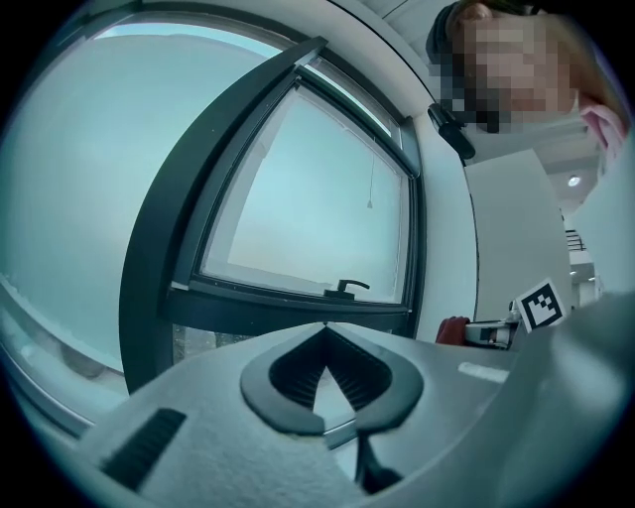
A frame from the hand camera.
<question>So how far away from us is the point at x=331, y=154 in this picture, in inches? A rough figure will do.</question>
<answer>21 in.</answer>
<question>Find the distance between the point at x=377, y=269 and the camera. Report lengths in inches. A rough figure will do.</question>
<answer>25 in.</answer>
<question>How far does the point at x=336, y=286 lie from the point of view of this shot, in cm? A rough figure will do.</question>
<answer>49 cm.</answer>
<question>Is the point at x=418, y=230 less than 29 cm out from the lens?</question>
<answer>Nope.</answer>
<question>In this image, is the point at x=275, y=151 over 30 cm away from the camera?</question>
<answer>Yep.</answer>
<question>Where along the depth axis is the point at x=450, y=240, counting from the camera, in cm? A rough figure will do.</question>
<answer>61 cm.</answer>
